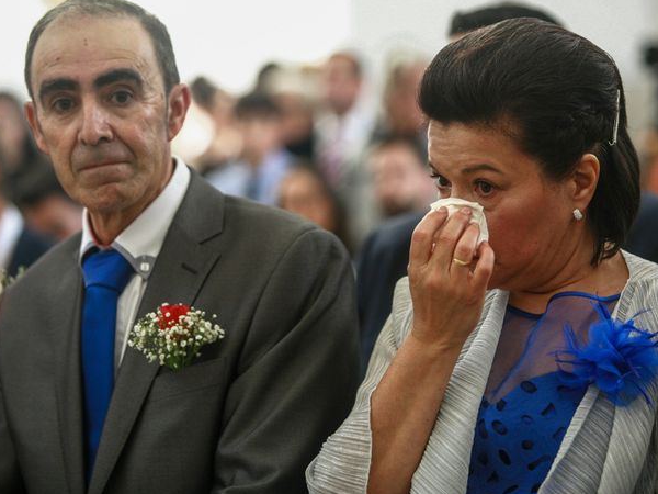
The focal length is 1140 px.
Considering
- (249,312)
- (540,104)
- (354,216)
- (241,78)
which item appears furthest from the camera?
(241,78)

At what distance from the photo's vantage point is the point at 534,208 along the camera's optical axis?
8.11 ft

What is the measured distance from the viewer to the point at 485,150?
2449 mm

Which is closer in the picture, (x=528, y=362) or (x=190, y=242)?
(x=528, y=362)

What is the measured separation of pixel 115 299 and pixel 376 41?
22.6ft

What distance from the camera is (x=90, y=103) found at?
308 centimetres

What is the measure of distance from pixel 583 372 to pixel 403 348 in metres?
0.40

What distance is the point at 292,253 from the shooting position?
3.08 meters

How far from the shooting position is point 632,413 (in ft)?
7.71

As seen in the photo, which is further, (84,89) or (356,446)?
(84,89)

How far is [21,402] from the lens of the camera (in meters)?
3.15

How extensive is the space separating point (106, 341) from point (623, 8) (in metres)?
6.57

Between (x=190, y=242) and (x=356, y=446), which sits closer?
(x=356, y=446)

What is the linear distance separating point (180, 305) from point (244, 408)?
319 mm

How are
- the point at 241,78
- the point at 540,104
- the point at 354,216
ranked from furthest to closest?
the point at 241,78 > the point at 354,216 > the point at 540,104

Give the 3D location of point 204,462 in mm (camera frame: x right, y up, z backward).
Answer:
(-315, -545, -2888)

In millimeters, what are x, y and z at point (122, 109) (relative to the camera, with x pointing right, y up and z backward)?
(-564, 376, -3113)

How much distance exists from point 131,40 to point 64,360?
896mm

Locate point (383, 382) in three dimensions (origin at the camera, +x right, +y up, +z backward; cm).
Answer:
(12, -30, -254)

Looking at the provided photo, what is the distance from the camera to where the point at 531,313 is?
262 centimetres

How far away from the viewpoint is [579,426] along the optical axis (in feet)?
7.76

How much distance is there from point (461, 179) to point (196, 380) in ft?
2.98

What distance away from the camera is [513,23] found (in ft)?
8.33
